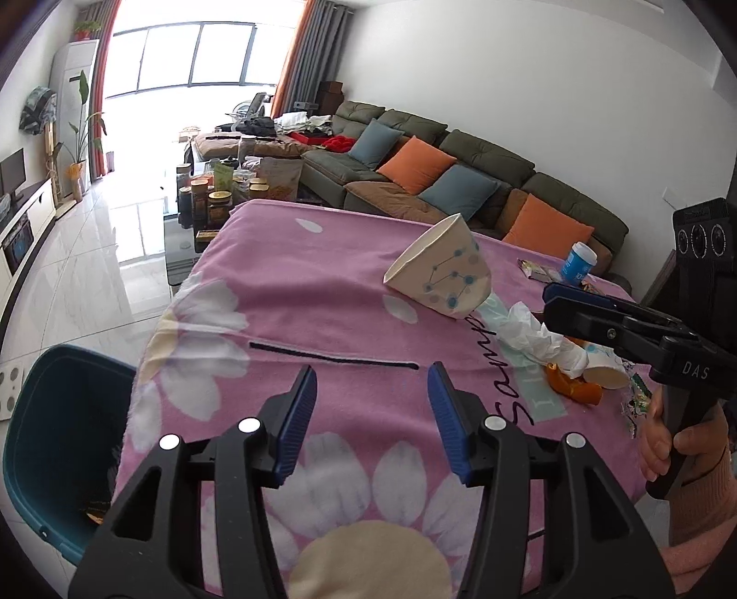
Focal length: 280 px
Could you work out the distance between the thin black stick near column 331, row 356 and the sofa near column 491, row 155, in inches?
67.2 inches
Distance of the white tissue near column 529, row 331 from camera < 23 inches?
Yes
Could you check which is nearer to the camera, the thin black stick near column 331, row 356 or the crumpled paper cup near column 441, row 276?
The thin black stick
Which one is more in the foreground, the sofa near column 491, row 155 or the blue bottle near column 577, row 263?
The blue bottle
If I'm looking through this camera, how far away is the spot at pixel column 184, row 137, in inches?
108.0 inches
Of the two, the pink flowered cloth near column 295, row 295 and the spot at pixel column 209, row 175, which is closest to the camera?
The pink flowered cloth near column 295, row 295
